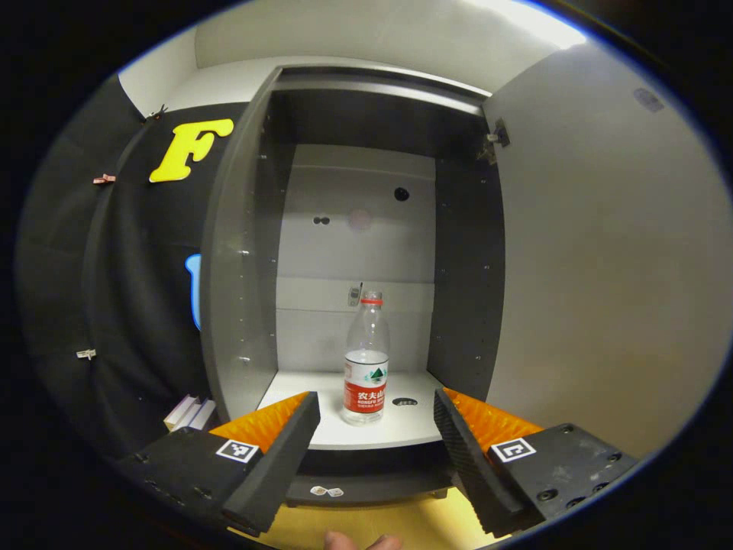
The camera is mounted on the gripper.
### Distance, the spot at (x=448, y=401) to the bottle at (x=366, y=358)? I need it in centimeters.
approximately 19.0 centimeters

### How far is it from the open cabinet at (x=240, y=252) over to the white shelf at (x=354, y=435)? I need it in centimeters.
approximately 32.7 centimeters

### How far is the spot at (x=364, y=425) away from the spot at (x=282, y=330)? I need it in centimeters.
approximately 29.6 centimeters

